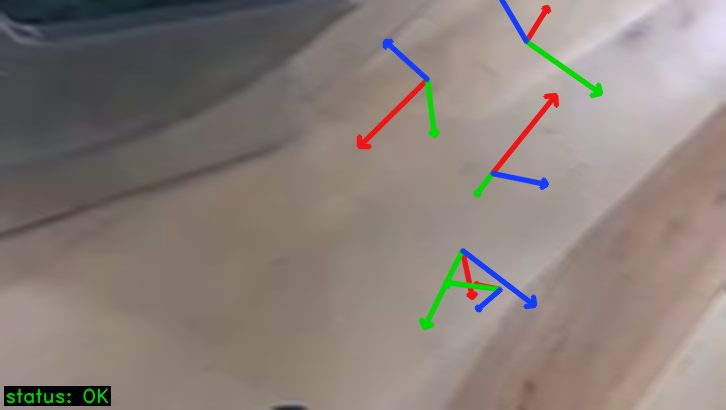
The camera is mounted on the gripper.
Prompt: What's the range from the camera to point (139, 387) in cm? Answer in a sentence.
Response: I'd estimate 16.1 cm.

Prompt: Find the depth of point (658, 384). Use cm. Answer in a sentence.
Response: Point (658, 384) sits about 22.5 cm away.

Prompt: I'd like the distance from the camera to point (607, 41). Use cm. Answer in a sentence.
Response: The camera is 29.2 cm from point (607, 41).

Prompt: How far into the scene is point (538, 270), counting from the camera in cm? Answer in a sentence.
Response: It's 22.5 cm away.

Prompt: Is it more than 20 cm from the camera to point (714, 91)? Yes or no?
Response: yes

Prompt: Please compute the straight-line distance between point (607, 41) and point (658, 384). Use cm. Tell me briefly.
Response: Roughly 12.4 cm in a straight line.

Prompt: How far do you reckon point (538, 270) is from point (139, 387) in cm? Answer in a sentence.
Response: That's roughly 11.0 cm.

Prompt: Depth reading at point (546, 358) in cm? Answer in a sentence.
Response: It's about 21.2 cm away.

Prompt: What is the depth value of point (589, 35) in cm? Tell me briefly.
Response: Estimated at 28.8 cm.

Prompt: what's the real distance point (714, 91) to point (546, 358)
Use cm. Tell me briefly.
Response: 15.2 cm or so.

